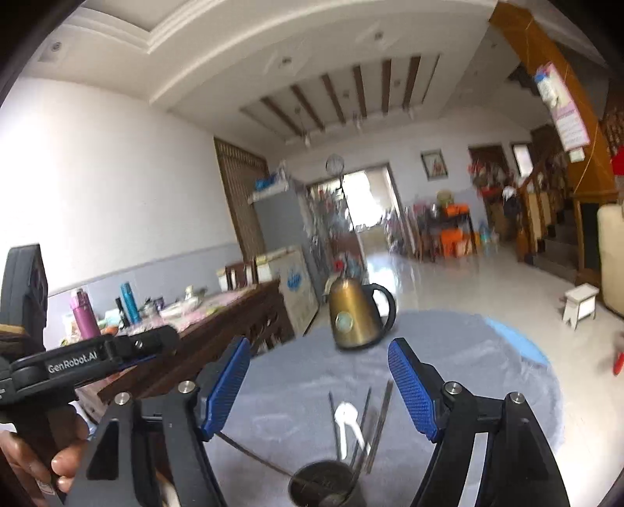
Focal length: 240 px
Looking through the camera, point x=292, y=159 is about 448.9 centimetres away.
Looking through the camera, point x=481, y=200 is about 381.2 centimetres away.
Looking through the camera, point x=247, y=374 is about 66.1 centimetres away.
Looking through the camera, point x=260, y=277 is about 189.8 centimetres away.
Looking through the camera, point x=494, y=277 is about 218.2 centimetres away.
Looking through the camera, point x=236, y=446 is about 35.1 centimetres away.
